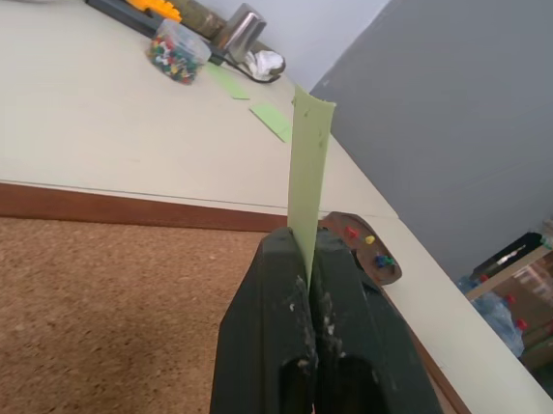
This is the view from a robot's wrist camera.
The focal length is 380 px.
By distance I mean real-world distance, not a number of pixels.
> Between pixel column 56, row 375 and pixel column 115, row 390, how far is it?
0.8 in
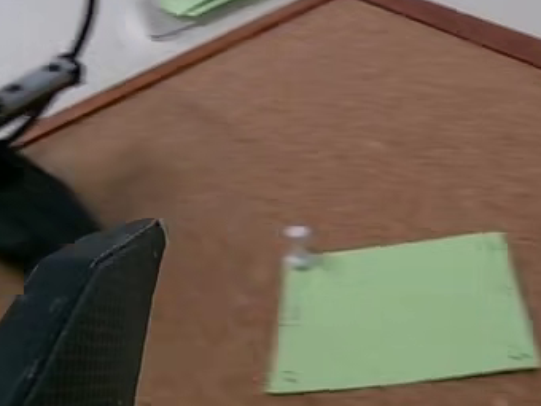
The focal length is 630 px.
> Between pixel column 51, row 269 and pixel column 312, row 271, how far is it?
5.4 in
